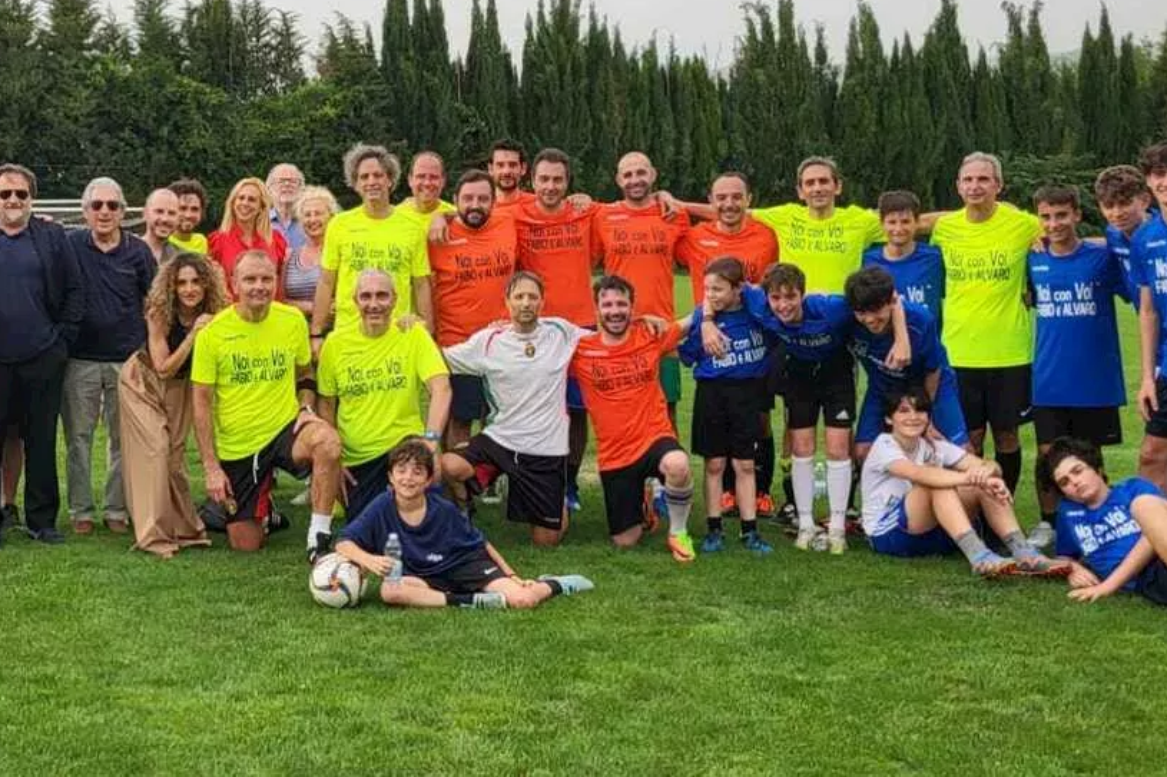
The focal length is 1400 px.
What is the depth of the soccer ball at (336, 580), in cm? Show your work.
Edge pixels: (307, 581), (366, 581)
Physical size ≈ 23.1 cm
Size in the image = 366 - 307 = 59 px
Distance from the camera = focal length · physical size / size in the image = 1400 · 23.1 / 59 = 548.1 cm
